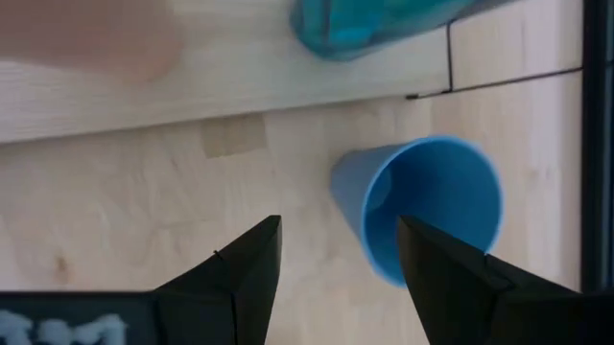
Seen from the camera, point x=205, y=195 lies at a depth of 23.7 cm.
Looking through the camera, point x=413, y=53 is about 20.7 cm away.
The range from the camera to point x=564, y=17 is 27.6 cm.
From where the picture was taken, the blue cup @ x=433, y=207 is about 20.7 cm away.
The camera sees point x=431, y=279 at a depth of 8.0 cm.
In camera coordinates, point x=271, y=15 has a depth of 18.7 cm.
